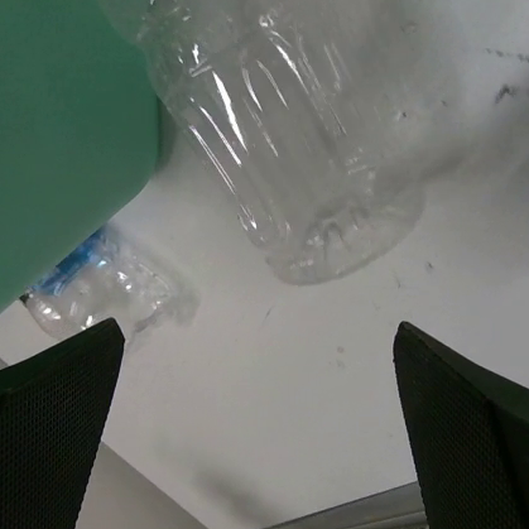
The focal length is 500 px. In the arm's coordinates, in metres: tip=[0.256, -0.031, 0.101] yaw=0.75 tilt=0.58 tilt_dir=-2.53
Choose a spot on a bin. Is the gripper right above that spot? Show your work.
Bin: pixel (6, 133)
Spot straight below the gripper: (384, 178)
Error right in the image ≈ -0.106 m
Error up in the image ≈ 0.029 m
Image right, in the arm's axes = (cos(yaw), sin(yaw)) = (cos(0.75), sin(0.75)) = (0.732, 0.682)
Image up, in the arm's axes = (-sin(yaw), cos(yaw)) = (-0.682, 0.732)
Move = error right × image right + error up × image up = -0.106 × (0.732, 0.682) + 0.029 × (-0.682, 0.732) = (-0.097, -0.051) m
Goal = tip + move = (0.256, -0.031) + (-0.097, -0.051) = (0.159, -0.082) m
Distance to move = √((-0.097)² + (-0.051)²) = 0.110 m
Lined up (within 0.02 m)? 0.110 ≥ 0.02, so no
